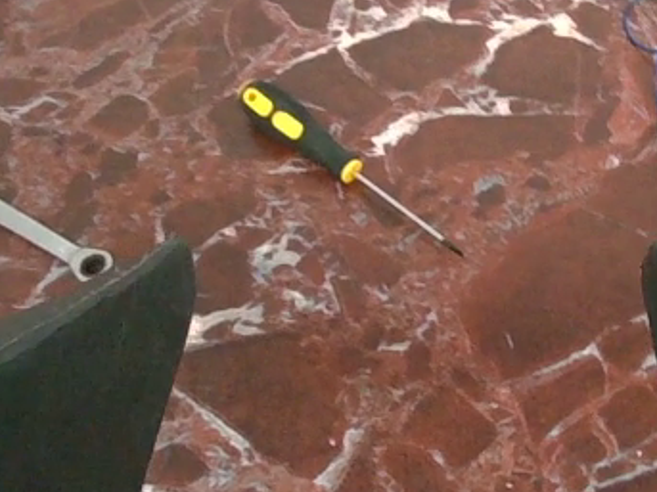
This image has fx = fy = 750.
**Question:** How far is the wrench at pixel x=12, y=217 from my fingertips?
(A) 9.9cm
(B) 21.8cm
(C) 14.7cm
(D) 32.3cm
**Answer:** D

